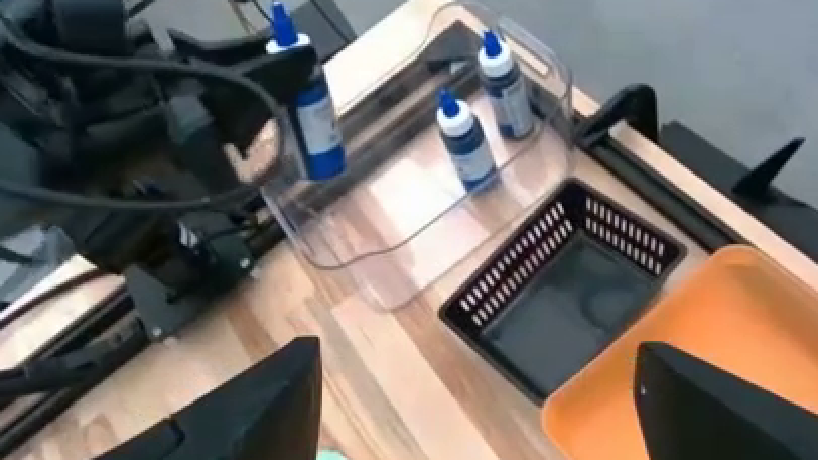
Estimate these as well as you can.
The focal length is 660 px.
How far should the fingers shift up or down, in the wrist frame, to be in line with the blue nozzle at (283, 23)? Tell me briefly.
Just 1.9 inches up.
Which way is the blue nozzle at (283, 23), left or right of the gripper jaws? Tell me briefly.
Left.
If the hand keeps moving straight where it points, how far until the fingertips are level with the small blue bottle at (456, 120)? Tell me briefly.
Around 17.3 inches to go.
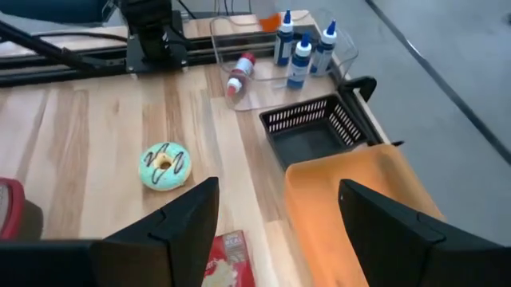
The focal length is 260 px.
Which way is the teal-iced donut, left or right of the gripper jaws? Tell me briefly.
Left.
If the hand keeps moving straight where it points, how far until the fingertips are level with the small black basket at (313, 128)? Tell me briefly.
Around 15.1 inches to go.
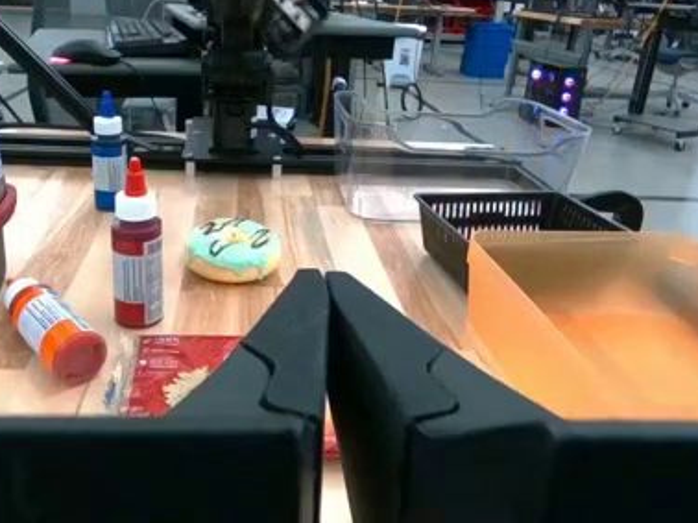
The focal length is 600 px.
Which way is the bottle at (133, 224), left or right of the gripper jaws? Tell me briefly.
Left.
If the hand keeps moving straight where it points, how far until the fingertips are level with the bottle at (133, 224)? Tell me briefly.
Around 10.6 inches to go.
